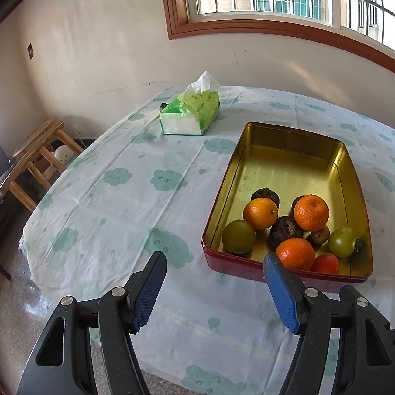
<question>Compare the depth of the spot at (342, 211) and the green tissue box at pixel (191, 114); which is closer to the camera?</question>
<answer>The spot at (342, 211).</answer>
<question>Please verify whether the lens is less than 100 mm from the spot at (347, 216). (Y/N)</question>
<answer>N.</answer>
<question>Camera-to-spot at (349, 91) range? Answer in millimetres.</question>
<answer>The camera is 494 mm from the spot at (349, 91).</answer>
<question>How far apart are the spot at (349, 91) and the green tissue box at pixel (191, 114) in real space, point to point? Answer in millimetres.</question>
<answer>724 mm or so.</answer>
